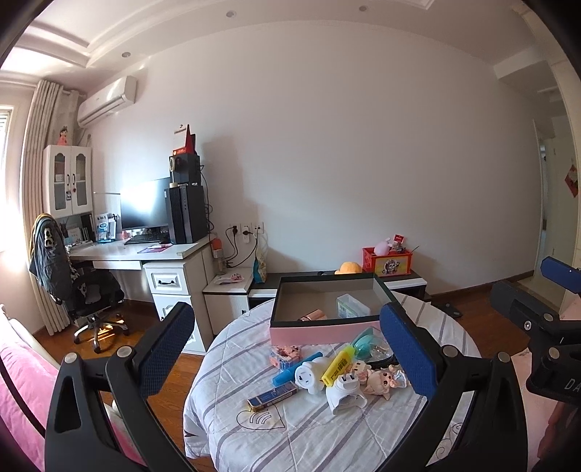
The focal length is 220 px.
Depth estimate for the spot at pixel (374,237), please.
1.6 m
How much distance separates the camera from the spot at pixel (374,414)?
0.2 m
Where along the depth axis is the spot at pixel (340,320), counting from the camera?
0.4 m
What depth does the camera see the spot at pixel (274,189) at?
1.6 m
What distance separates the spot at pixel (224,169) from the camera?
1.6 m
